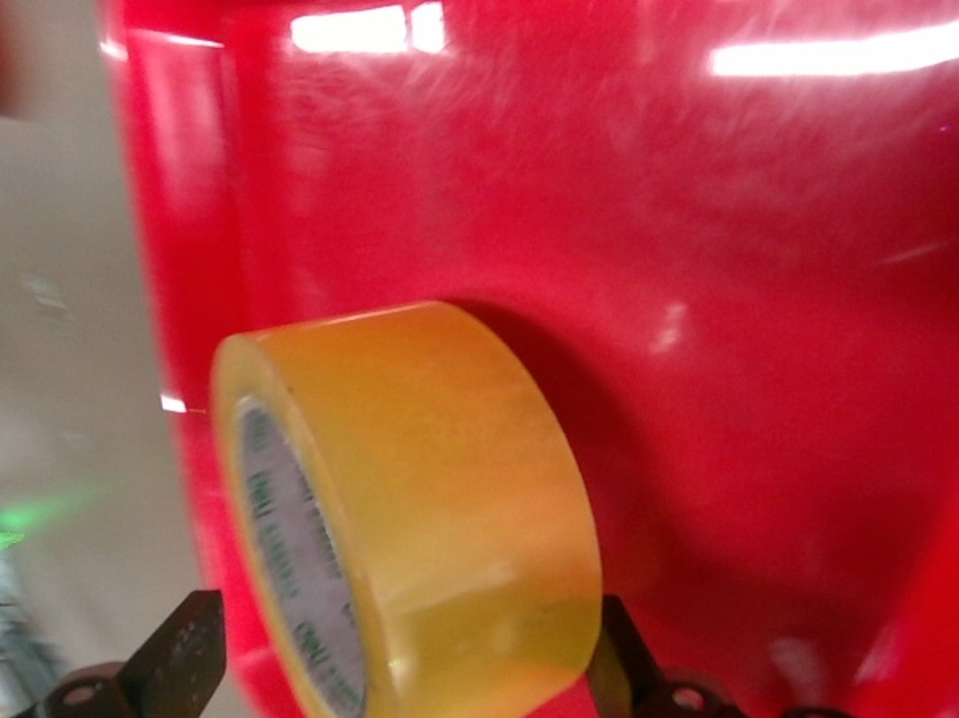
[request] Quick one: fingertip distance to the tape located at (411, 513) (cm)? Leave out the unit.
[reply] 7
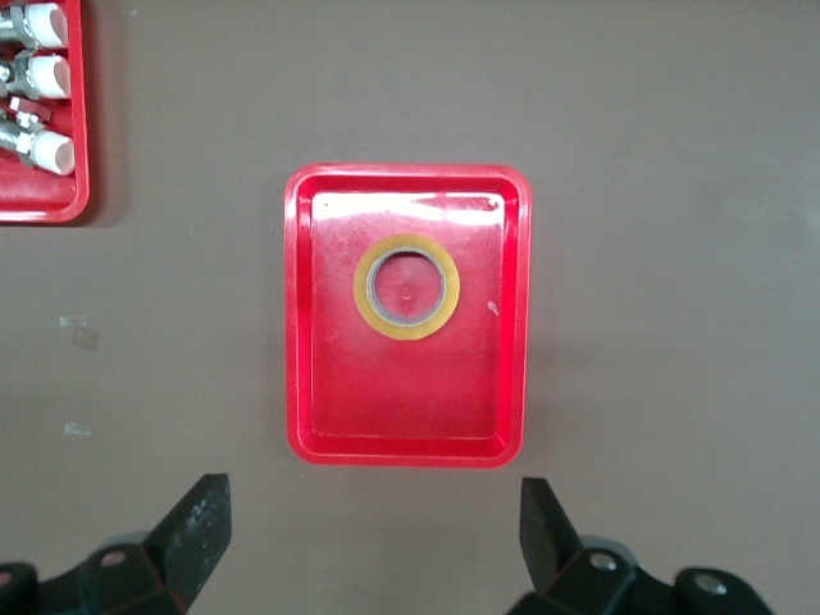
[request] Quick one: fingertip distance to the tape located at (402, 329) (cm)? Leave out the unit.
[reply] 38
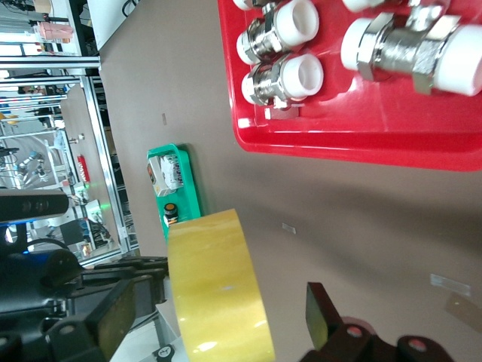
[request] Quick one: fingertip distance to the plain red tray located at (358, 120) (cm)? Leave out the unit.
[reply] 22
